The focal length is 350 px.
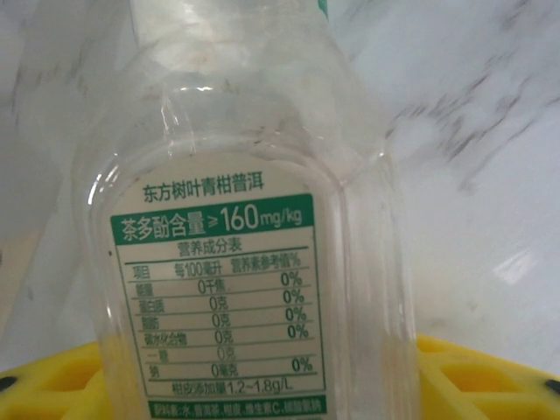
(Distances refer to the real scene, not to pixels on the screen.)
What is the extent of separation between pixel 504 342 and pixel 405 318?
31 millimetres

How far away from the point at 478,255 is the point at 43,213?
0.147 meters

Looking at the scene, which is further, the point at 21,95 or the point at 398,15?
the point at 21,95

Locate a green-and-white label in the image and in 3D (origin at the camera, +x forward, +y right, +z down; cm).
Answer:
[236, 263], at (5.9, -0.7, 0.9)

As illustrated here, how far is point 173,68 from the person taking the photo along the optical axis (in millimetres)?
105

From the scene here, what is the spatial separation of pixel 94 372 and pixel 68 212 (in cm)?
7.2

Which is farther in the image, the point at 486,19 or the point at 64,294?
the point at 64,294

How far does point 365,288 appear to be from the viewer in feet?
0.322

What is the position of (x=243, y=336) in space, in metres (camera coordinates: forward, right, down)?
(0.060, -0.006, 0.022)

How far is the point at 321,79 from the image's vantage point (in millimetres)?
99

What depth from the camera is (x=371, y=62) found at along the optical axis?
3.82 inches

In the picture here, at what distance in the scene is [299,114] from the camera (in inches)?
3.92

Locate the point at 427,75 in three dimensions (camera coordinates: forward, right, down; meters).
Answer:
(0.095, 0.041, -0.038)

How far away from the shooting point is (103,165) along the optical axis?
0.359 feet

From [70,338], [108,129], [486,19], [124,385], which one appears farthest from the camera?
[70,338]

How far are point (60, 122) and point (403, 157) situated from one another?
0.114 meters

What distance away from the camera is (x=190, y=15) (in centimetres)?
10.3

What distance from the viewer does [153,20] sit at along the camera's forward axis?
10.6cm
